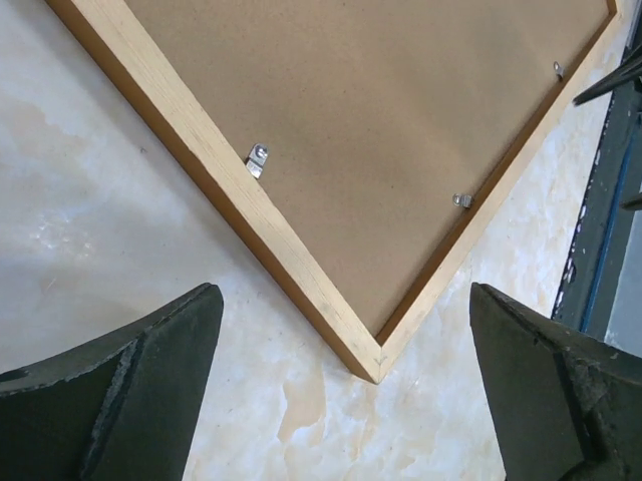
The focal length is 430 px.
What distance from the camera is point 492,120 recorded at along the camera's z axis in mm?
302

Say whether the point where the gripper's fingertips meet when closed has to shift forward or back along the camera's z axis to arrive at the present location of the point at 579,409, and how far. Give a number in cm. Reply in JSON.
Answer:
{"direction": "back", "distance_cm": 7.1}

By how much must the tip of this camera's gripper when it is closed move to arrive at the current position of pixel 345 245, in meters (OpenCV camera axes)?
(0.005, -0.017, 0.085)

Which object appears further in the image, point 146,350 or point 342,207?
point 342,207

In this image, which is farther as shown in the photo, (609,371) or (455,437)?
(455,437)

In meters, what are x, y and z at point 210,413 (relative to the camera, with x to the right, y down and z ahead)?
(-0.049, 0.077, 0.196)

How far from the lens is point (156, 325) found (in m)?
0.108

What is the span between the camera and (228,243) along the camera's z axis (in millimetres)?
196

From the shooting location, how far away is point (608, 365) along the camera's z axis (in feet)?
0.255

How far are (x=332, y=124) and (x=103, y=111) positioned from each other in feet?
0.348

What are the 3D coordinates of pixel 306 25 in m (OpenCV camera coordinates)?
(-0.007, -0.105, 0.211)

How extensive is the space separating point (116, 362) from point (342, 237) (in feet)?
0.515

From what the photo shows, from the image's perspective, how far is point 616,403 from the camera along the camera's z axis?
0.220 feet

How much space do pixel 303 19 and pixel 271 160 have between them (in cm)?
7.2

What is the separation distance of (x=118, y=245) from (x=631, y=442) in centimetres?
16.7

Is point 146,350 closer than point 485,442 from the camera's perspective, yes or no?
Yes

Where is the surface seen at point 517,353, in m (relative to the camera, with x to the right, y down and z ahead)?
(0.050, 0.029, 0.107)

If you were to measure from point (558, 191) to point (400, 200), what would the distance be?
214 mm

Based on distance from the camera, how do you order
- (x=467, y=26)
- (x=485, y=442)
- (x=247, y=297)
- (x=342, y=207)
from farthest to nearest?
(x=485, y=442), (x=467, y=26), (x=342, y=207), (x=247, y=297)

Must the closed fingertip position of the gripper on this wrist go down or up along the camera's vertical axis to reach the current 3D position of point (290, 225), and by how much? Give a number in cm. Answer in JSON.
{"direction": "up", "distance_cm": 2.6}

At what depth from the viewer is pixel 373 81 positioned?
23.9 cm

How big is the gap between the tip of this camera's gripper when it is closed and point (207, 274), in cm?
7.2

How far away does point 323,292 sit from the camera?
20.7 cm

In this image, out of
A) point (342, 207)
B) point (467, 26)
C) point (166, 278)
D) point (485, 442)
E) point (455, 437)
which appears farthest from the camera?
point (485, 442)

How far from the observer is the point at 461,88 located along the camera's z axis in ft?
0.932

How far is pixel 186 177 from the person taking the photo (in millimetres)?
184

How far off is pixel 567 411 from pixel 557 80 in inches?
13.79
